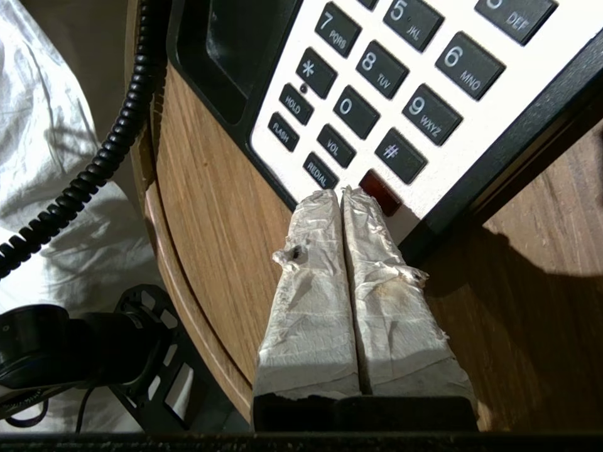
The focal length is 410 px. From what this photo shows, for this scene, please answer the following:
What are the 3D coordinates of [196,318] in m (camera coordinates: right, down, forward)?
(-0.070, 0.062, 0.271)

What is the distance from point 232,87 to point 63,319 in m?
0.356

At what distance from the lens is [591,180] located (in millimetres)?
124

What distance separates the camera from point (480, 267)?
15.2cm

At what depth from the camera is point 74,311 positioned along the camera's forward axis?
1.795 ft

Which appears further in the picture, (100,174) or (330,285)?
(100,174)

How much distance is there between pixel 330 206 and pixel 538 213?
0.076 meters

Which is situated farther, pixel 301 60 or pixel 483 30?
pixel 301 60

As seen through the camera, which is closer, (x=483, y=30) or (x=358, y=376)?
(x=358, y=376)

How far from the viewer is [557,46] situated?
0.087 m

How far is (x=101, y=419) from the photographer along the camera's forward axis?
0.570 m

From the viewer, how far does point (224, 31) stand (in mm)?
179

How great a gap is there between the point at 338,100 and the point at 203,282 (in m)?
0.174

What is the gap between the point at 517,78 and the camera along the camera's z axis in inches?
3.72

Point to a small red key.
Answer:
[380, 191]

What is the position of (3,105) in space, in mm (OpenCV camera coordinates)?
(-277, -112, 377)

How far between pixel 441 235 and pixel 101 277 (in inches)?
21.47

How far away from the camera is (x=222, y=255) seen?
0.818ft
